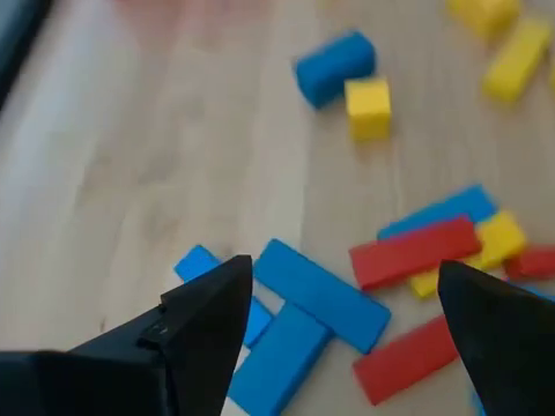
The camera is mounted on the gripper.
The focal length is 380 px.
Q: Reading the image from right to left, which do you come to first, the red block located at (391, 369) or the yellow block located at (515, 65)?
[A] the red block
[B] the yellow block
A: [B]
Q: To crop the red block located at (391, 369) out of this picture while leaving the yellow block located at (515, 65) in, which edge, right or left, should the crop come from?
[A] right
[B] left
A: [B]
